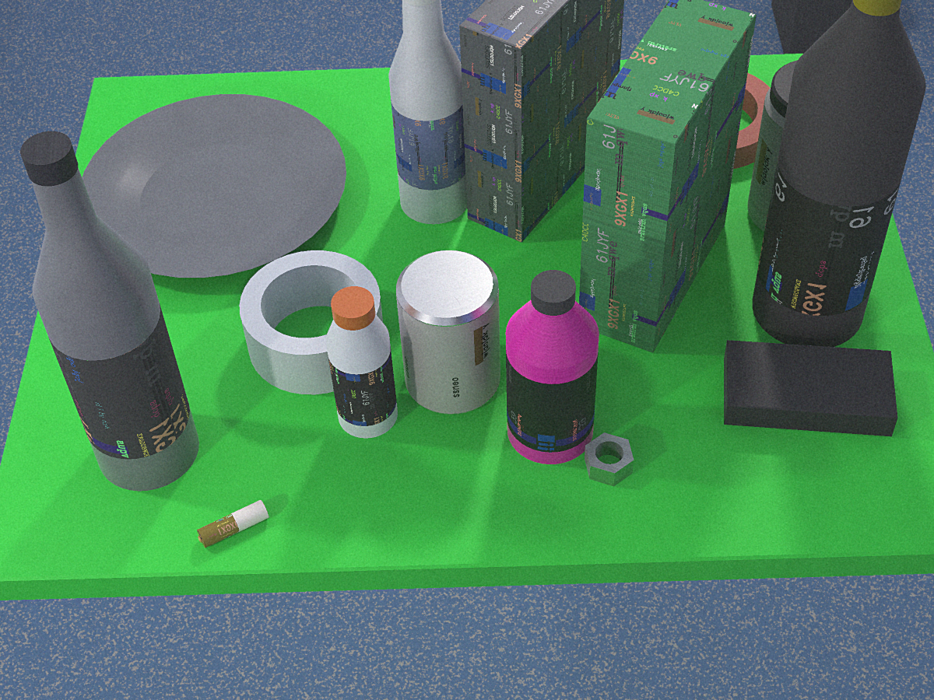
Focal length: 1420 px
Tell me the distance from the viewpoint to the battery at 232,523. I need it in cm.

100.9

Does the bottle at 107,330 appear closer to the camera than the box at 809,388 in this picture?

Yes.

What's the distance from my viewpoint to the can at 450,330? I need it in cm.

100.5

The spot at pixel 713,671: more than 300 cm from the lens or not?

No.

